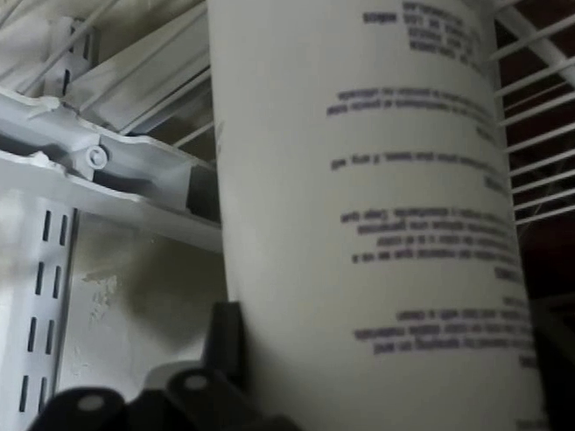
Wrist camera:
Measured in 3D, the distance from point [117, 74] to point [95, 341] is 17.7 cm.
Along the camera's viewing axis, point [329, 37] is 14.6 cm out.
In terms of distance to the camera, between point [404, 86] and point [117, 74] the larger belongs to point [117, 74].
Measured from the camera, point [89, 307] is 37.9 cm away.
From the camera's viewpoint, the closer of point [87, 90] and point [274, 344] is point [274, 344].
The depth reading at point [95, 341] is 37.7 cm.
